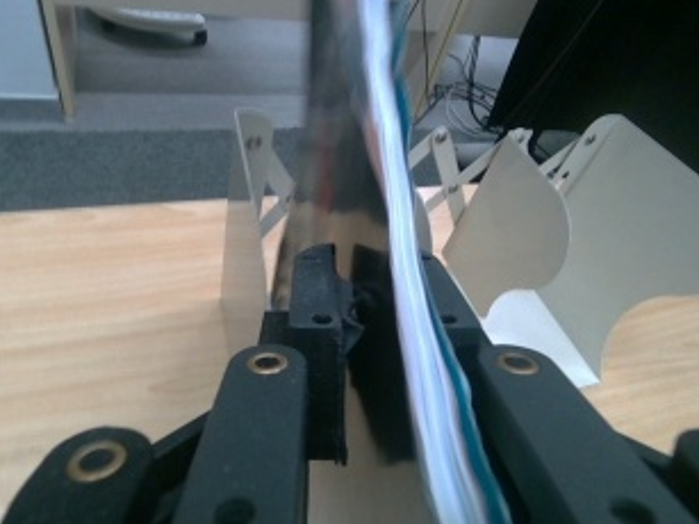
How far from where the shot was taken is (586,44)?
4.690 ft

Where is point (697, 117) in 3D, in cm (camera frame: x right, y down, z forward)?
(89.8, -37.6, 134.4)

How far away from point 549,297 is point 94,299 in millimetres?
392

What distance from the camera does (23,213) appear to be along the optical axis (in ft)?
1.290

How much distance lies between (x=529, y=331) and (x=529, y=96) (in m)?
1.326

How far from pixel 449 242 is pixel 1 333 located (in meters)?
0.359

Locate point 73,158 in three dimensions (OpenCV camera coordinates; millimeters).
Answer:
(-770, -290, 1315)

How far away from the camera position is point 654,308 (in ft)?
1.698

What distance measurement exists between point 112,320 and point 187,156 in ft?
3.884

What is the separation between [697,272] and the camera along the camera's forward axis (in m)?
0.354

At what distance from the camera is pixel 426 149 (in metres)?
0.355

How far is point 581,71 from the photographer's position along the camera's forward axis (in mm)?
1501

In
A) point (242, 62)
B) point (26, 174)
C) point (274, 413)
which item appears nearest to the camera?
point (274, 413)

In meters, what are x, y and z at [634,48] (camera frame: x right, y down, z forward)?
(0.821, -0.619, 1.488)

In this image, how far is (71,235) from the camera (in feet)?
1.282

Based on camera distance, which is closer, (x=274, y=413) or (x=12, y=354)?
(x=274, y=413)

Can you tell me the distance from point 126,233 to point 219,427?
392 mm

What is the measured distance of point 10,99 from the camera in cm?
132.4

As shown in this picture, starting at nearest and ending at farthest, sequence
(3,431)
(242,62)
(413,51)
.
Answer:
(3,431)
(413,51)
(242,62)

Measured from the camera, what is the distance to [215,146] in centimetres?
149.3

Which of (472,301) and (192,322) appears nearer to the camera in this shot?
(192,322)

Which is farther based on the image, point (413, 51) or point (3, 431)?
point (413, 51)

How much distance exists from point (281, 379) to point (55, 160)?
149.5 cm
